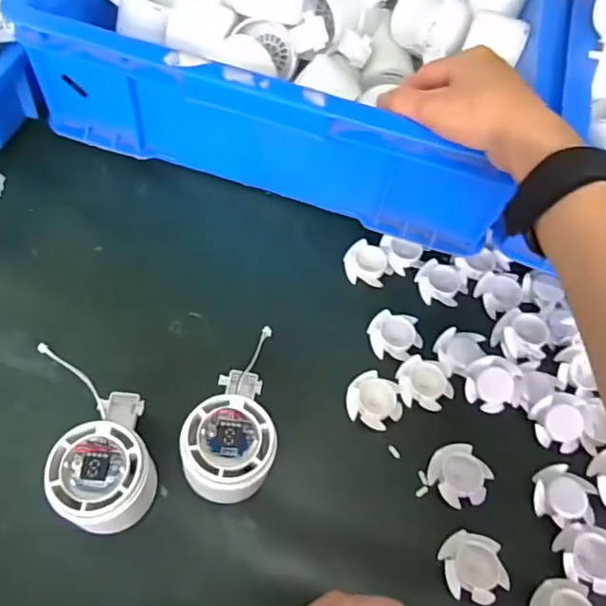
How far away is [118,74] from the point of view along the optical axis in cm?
41.1

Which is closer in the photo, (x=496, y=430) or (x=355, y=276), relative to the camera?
(x=496, y=430)

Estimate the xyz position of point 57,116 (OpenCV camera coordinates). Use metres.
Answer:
(-0.225, -0.170, 0.479)

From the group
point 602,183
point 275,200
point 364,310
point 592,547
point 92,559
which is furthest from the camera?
point 275,200

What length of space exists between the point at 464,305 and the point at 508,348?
0.05 metres

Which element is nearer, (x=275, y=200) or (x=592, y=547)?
(x=592, y=547)

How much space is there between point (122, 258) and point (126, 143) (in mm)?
113

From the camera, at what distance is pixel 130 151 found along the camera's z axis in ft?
1.57

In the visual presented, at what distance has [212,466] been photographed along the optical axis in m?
0.31

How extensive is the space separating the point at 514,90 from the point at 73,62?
0.33 metres

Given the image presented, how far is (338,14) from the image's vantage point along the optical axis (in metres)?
0.46

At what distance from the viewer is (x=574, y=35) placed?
17.21 inches

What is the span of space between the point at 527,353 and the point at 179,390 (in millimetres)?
264

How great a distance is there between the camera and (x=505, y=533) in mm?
377

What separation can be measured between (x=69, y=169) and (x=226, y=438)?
305 millimetres

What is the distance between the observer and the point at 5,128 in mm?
464

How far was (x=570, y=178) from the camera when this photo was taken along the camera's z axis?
28.9 cm

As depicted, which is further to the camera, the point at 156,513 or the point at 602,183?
the point at 156,513

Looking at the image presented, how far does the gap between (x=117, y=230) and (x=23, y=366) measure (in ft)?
0.46

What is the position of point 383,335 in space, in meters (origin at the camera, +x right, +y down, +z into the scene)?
(0.061, 0.025, 0.421)

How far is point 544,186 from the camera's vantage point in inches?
11.73

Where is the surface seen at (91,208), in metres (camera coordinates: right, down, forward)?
(-0.186, -0.083, 0.461)

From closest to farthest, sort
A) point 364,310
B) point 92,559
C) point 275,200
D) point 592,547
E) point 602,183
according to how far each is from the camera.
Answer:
point 602,183
point 92,559
point 592,547
point 364,310
point 275,200
